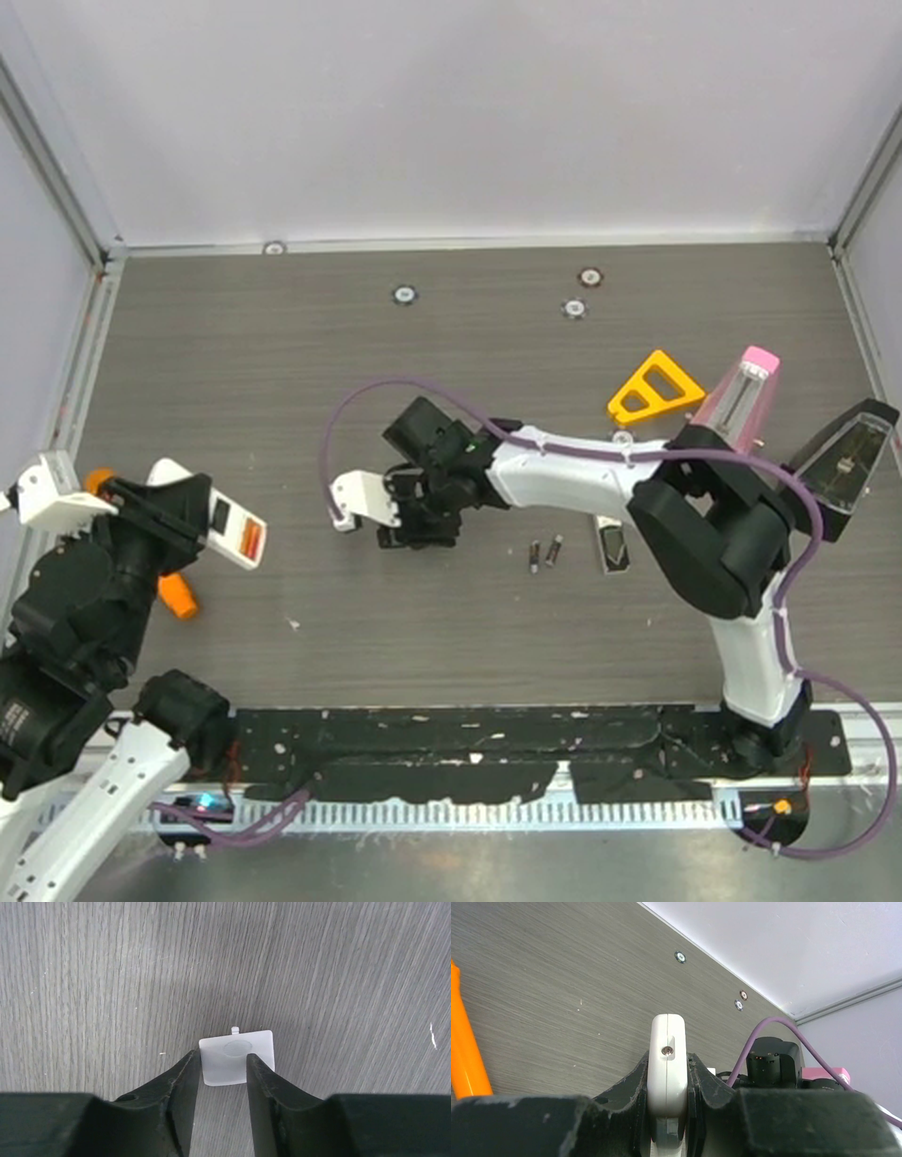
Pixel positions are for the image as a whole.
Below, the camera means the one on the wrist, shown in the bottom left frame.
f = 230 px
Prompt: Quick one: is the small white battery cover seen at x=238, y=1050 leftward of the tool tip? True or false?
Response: false

